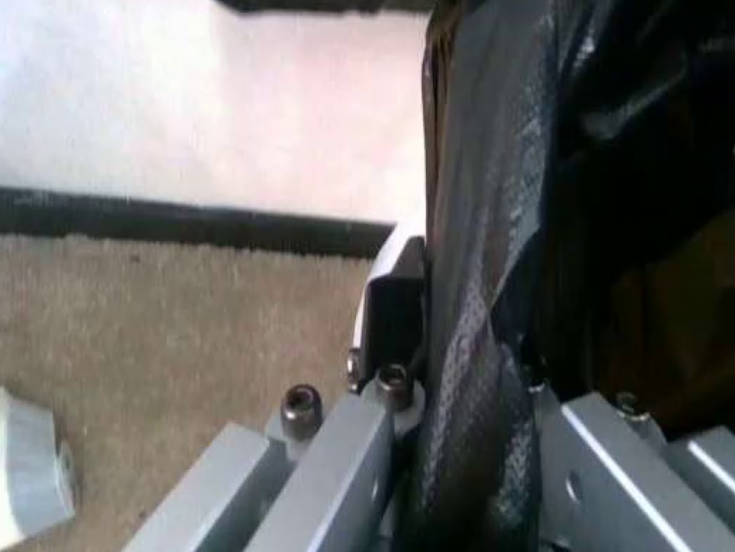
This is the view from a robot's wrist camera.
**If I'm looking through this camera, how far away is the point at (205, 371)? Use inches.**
Around 19.0 in

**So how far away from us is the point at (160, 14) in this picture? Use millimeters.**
Around 331 mm

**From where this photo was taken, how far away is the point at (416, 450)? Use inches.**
Around 3.5 in

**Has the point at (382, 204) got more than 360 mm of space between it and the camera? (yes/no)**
Yes

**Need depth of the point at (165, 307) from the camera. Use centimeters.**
Around 49.3 cm

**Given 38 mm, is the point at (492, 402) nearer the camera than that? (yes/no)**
No

